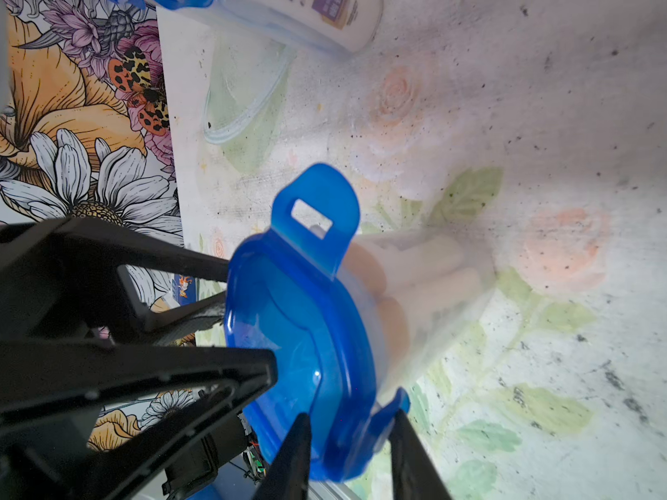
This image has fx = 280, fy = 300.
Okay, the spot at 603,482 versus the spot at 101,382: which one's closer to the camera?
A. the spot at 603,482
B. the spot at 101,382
B

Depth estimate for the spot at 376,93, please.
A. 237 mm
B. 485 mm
A

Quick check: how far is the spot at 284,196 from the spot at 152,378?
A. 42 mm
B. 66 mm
B

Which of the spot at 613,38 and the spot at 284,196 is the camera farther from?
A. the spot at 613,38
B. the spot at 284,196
A

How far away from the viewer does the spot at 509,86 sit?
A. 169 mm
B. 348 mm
A

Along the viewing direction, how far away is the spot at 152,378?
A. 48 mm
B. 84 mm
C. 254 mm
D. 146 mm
B

